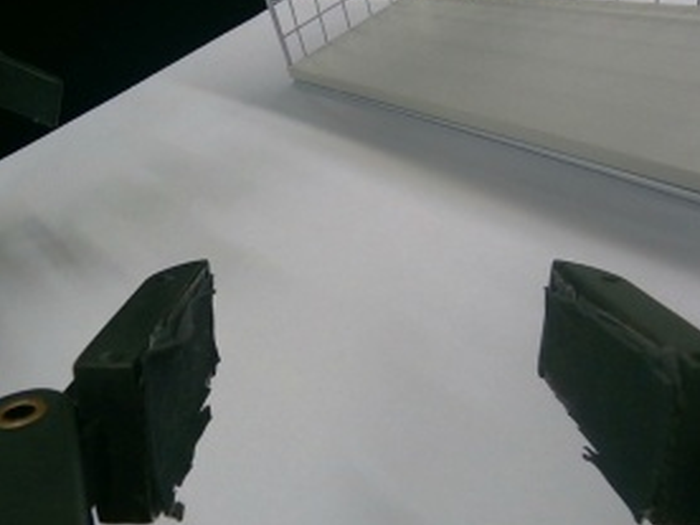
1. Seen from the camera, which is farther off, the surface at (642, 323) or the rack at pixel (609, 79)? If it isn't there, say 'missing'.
the rack at pixel (609, 79)
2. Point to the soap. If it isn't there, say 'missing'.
missing
